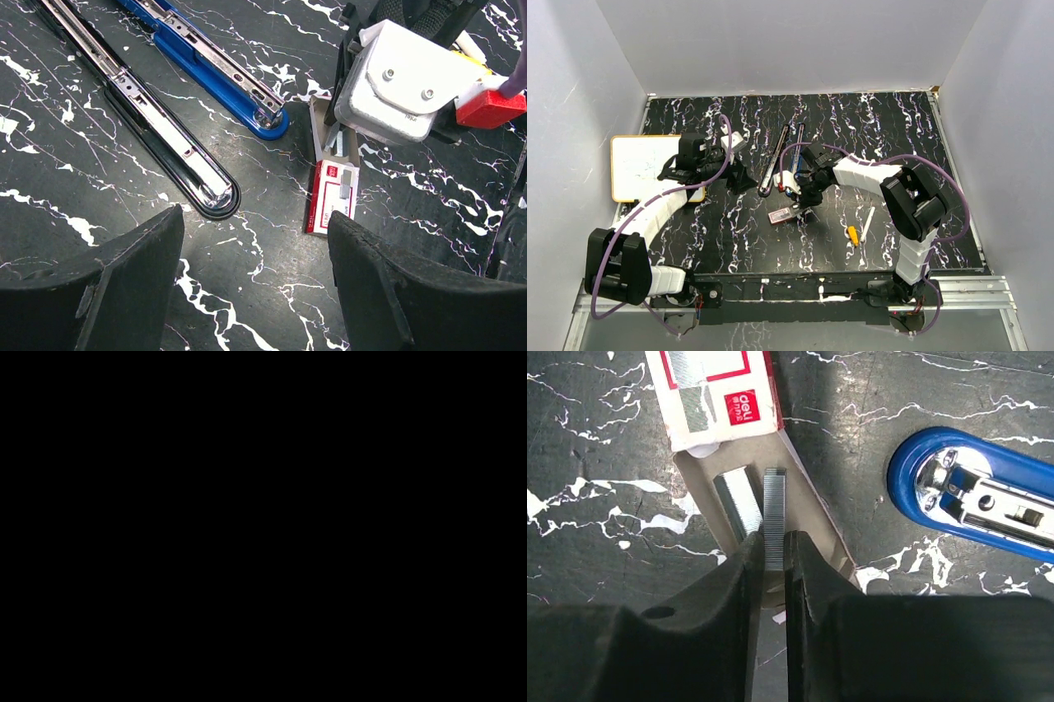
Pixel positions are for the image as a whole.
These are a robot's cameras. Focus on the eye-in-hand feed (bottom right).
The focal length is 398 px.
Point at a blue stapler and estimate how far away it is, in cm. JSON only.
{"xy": [1018, 499], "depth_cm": 12.1}
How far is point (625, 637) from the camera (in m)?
0.032
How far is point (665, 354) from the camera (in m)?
0.124
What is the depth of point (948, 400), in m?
0.143
